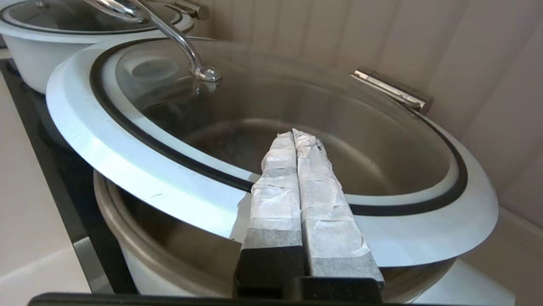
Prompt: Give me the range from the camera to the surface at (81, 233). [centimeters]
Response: Its depth is about 28.1 centimeters.

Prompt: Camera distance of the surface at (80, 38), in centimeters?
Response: Its depth is about 40.6 centimeters.

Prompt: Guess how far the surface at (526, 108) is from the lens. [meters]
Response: It's roughly 0.304 meters from the lens.

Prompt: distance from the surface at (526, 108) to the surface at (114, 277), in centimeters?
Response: Around 46.5 centimeters.

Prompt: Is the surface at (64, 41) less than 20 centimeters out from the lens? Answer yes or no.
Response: No.

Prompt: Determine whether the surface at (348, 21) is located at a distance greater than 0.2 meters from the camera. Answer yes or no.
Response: Yes.

